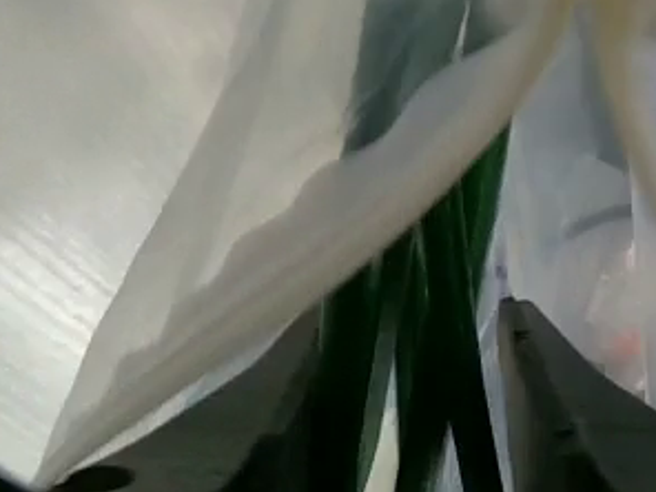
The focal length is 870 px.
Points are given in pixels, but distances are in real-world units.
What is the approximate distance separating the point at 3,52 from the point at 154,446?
0.460ft

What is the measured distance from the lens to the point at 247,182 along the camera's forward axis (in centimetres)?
28.7

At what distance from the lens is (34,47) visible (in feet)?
0.67

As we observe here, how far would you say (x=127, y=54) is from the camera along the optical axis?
0.23 metres

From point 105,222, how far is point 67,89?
0.04 m

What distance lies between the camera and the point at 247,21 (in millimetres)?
255

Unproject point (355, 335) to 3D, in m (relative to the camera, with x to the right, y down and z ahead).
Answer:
(0.004, 0.013, 0.124)

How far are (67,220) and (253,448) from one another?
168 millimetres

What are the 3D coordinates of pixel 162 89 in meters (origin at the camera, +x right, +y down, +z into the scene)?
(-0.045, -0.043, 0.242)

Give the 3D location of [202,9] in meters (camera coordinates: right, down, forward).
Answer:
(-0.034, -0.065, 0.240)

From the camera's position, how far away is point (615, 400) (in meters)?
0.10

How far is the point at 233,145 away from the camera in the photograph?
0.906 feet

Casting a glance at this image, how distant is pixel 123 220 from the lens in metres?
0.25

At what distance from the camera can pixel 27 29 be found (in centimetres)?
20.1

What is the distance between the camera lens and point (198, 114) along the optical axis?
0.26m
